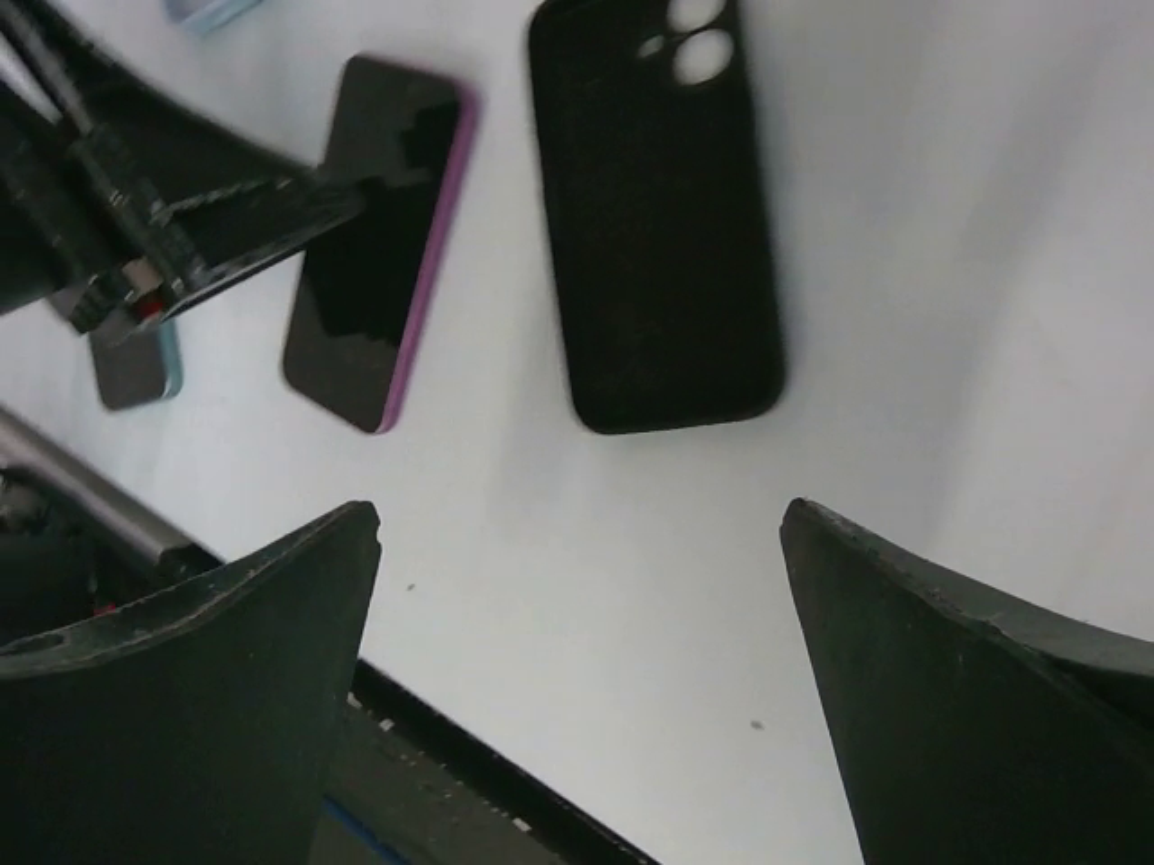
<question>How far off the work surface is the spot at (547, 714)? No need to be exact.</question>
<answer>0 centimetres</answer>
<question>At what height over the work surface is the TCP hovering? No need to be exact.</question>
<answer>10 centimetres</answer>
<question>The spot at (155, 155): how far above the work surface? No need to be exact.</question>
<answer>9 centimetres</answer>
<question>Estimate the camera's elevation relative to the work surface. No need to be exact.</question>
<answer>23 centimetres</answer>
